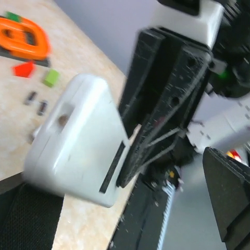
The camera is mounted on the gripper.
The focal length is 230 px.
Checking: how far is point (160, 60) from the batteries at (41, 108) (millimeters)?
388
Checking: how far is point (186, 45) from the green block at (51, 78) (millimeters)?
462
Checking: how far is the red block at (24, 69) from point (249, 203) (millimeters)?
541
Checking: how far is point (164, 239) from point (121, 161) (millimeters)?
461
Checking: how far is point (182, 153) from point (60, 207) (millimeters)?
481
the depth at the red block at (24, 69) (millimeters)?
524
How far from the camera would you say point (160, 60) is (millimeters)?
195
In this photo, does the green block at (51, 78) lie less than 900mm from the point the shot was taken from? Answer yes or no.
yes
